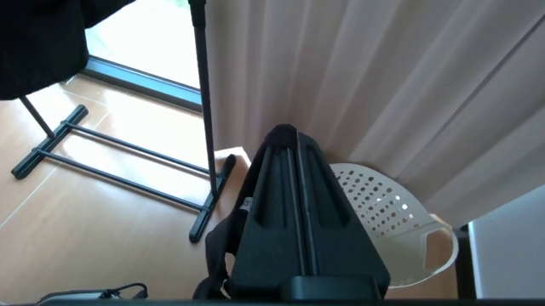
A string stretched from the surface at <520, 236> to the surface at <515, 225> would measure 4.2 cm.
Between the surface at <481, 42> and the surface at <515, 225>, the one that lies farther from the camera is the surface at <515, 225>.
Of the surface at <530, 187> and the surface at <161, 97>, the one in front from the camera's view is the surface at <530, 187>.
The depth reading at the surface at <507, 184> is 88.8 cm.
